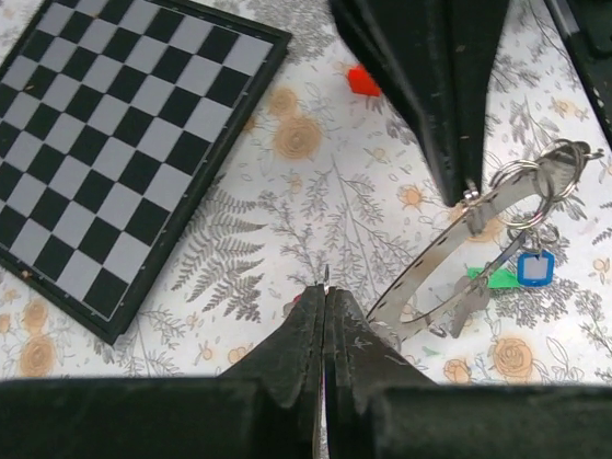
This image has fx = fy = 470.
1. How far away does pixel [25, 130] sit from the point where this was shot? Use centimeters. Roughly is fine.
51 cm.
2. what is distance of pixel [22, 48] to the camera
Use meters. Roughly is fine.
That's 0.55 m.
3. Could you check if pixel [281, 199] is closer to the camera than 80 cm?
Yes
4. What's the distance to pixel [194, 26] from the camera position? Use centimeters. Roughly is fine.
I'd estimate 48 cm.
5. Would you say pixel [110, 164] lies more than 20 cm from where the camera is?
Yes
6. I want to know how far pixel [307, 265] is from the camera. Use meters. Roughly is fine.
Depth: 0.39 m.
